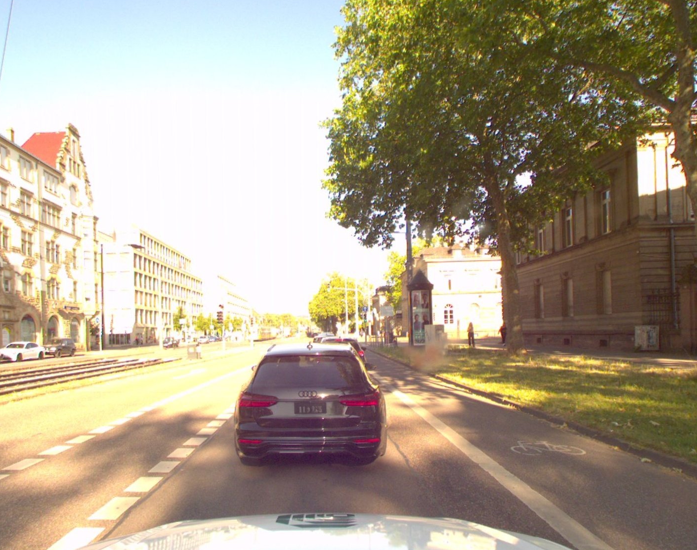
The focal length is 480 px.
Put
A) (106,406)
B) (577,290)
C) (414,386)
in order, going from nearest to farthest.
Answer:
(106,406), (414,386), (577,290)

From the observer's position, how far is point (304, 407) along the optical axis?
511 centimetres

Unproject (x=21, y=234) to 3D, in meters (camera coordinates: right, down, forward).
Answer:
(-29.62, -3.55, 41.73)

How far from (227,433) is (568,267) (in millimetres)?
25047

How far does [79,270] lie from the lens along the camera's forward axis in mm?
51061

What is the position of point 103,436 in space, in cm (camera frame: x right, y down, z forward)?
(-373, 243, 679)

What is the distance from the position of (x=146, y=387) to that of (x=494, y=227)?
17162 millimetres

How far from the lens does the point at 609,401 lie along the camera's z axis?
29.0 ft

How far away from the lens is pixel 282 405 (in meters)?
4.92

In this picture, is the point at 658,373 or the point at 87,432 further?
the point at 658,373

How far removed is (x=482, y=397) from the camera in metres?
11.4

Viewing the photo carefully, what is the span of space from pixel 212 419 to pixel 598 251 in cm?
2258

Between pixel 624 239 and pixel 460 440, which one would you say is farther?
pixel 624 239

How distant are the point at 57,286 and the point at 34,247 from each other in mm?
5179

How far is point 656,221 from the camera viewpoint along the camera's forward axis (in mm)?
22065

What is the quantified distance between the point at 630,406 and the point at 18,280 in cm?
4643

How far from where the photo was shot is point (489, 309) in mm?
64848

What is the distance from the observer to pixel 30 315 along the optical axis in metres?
41.5

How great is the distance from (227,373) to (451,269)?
50.4m

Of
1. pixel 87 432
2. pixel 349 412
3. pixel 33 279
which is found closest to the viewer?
pixel 349 412

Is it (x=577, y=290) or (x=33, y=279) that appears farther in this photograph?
(x=33, y=279)

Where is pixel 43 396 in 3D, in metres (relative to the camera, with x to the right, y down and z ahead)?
(-7.65, 3.01, 11.16)

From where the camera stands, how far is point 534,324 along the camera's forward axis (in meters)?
32.1
